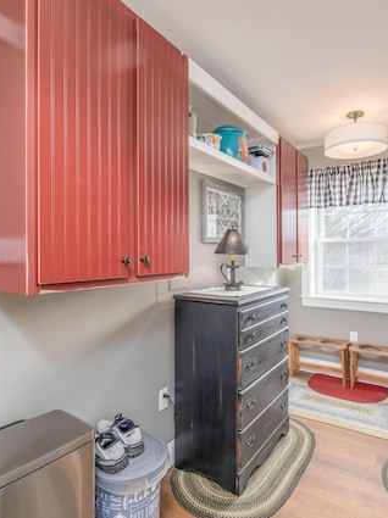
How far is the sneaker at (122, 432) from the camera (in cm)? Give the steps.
Opposite edges: (100, 419), (142, 451)
Real span across the view ≈ 24.9 cm
Span in pixels = sqrt((142 - 100)^2 + (451 - 419)^2) = 53 px
Focal length ≈ 330 px
Distance = focal length * real span / span in pixels = 330 * 24.9 / 53 = 155.0 cm
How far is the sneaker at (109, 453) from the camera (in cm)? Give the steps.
Opposite edges: (111, 432), (111, 474)
Real span across the view ≈ 18.0 cm
Span in pixels = 474 - 432 = 42 px
Distance = focal length * real span / span in pixels = 330 * 18.0 / 42 = 141.4 cm
